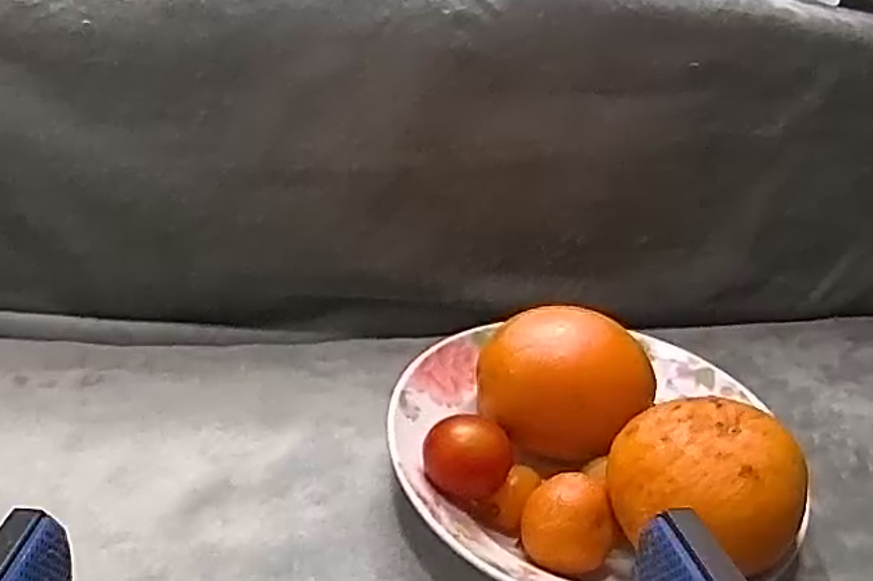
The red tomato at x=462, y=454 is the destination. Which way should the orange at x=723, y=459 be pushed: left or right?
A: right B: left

B

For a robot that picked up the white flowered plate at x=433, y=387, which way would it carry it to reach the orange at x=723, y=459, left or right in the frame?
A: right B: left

A

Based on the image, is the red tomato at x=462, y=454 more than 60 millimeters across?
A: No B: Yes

A

